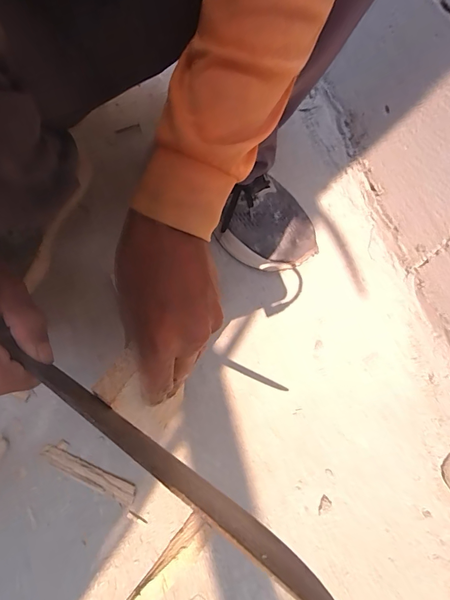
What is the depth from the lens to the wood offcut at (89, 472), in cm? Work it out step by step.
Edges: (44, 448), (134, 497)
Physical span across the view ≈ 10.7 cm
Apparent span = √((134 − 44)² + (497 − 448)²) = 102 px
Focal length ≈ 360 px
Distance from the camera = focal length × physical span ÷ apparent span = 360 × 10.7 ÷ 102 = 37.8 cm
